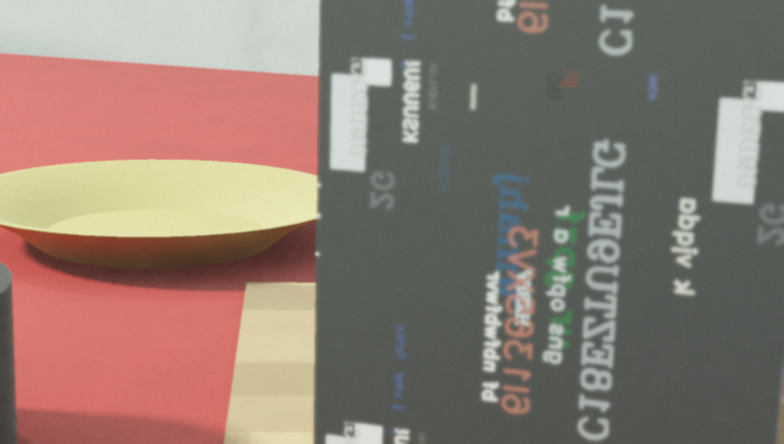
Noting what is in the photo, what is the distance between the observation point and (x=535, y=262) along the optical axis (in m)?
0.29

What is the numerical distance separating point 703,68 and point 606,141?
24 millimetres

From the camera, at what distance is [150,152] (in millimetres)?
854

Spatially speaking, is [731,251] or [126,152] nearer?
[731,251]

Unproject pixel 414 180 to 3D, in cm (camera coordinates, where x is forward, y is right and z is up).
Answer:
(30.0, 0.5, 0.9)

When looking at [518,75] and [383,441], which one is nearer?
[518,75]

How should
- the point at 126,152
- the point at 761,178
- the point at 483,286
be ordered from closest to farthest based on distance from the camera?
1. the point at 761,178
2. the point at 483,286
3. the point at 126,152

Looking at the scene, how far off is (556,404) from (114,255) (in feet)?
1.01

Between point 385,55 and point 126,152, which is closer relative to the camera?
point 385,55

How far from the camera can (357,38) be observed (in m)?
0.30

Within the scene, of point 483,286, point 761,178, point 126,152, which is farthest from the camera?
point 126,152

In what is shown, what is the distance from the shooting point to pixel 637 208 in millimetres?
287

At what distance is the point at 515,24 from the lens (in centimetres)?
28.7

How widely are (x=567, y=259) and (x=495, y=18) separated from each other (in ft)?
0.17

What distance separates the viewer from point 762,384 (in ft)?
0.94

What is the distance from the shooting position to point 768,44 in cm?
27.3

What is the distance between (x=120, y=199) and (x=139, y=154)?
173mm

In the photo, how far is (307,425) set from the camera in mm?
405

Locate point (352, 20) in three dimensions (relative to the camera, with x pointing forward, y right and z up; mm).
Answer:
(298, -8, 42)

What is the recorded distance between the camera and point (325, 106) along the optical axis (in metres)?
0.30

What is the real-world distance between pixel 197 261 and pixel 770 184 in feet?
1.12

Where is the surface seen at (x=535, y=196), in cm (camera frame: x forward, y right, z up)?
(29.3, 2.9, 0.5)

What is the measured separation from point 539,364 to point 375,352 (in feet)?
0.12
